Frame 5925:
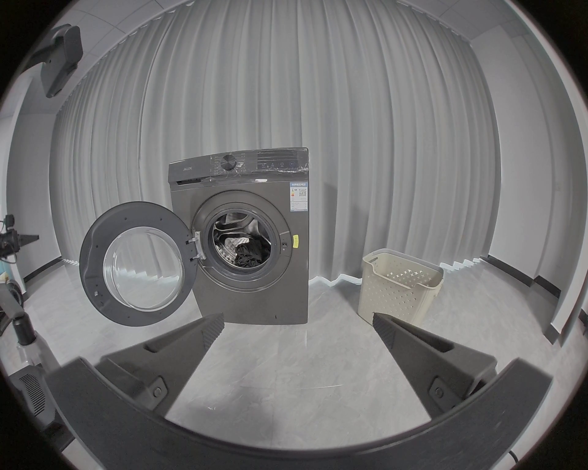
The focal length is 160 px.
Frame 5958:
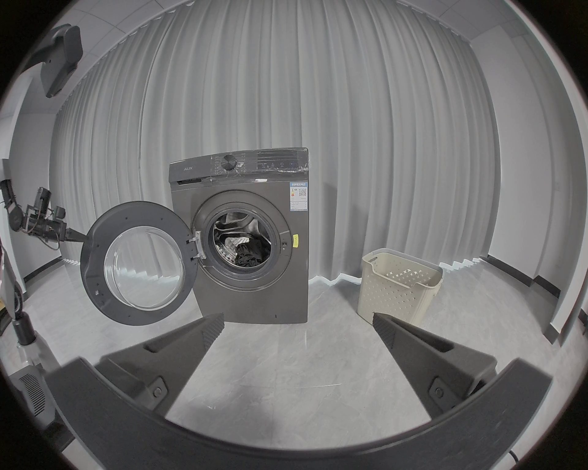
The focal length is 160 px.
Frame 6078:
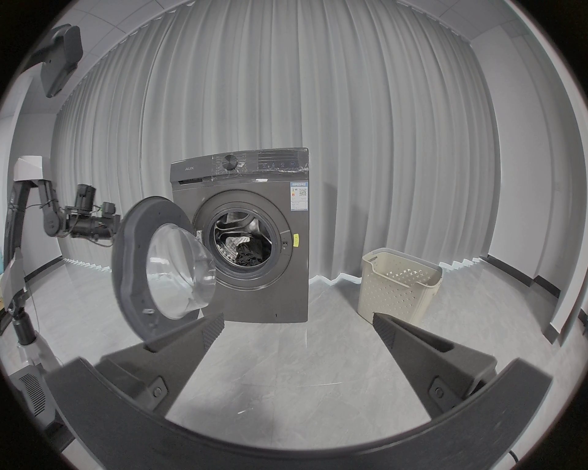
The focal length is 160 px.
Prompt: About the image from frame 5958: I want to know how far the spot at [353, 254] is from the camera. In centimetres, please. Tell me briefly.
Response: 113.8 centimetres.

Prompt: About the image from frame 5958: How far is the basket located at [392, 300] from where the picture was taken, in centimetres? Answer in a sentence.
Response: Its depth is about 62.5 centimetres.

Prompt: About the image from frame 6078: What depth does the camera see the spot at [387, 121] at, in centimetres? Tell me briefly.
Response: About 82.8 centimetres from the camera.

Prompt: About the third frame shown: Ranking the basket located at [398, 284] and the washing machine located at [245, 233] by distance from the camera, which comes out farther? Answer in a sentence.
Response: That's the washing machine.

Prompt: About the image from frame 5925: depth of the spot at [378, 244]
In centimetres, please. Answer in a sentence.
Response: Its depth is about 109.3 centimetres.

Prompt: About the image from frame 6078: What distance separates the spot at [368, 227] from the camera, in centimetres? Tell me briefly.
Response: 104.5 centimetres.

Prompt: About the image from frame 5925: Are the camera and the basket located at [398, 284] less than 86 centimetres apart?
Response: Yes.

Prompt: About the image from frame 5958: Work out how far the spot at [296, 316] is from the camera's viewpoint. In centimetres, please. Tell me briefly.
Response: 76.6 centimetres or so.

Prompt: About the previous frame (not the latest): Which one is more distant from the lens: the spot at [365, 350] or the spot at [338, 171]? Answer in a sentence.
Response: The spot at [338, 171] is the farther one.

